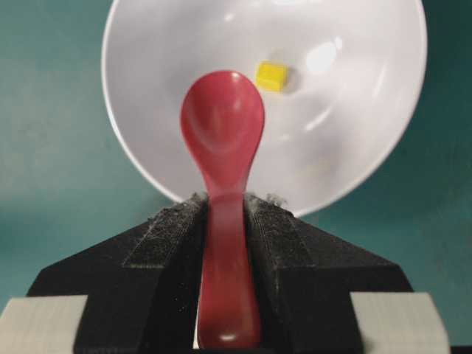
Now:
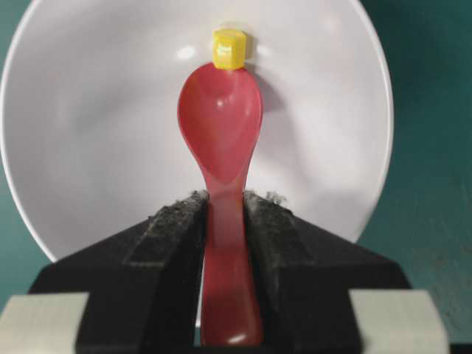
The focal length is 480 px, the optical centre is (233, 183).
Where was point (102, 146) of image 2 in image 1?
[191, 67]
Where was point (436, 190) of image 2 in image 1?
out of view
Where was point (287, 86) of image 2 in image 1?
[356, 15]
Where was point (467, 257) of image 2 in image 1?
out of view
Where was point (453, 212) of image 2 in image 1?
out of view
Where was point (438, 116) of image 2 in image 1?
out of view
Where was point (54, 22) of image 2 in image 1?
out of view
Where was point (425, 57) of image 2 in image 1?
out of view
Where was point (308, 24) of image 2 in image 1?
out of view
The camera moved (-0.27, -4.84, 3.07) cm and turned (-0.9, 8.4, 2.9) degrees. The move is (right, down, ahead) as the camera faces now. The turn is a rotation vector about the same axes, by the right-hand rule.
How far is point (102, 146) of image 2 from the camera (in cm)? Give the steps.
Match in image 1: (191, 67)
Lens distortion: small
With the camera's turn undone = (191, 67) rotated by (0.9, -8.4, -2.9) degrees = (112, 60)
Parallax in y = 60 - 146 = -86 px
Pixels from centre = 60 - 183 = -123 px
Depth = (focal length * move down - pixels from centre * move ahead) / parallax = (480 * (-4.84) - (-123) * 3.07) / (-86) = (-2323.2 - (-377.61)) / (-86) = -1945.59 / (-86) = 22.6 cm
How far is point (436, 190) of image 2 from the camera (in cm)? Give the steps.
Match in image 1: out of view, so can't triangulate
Depth ≈ 23.2 cm
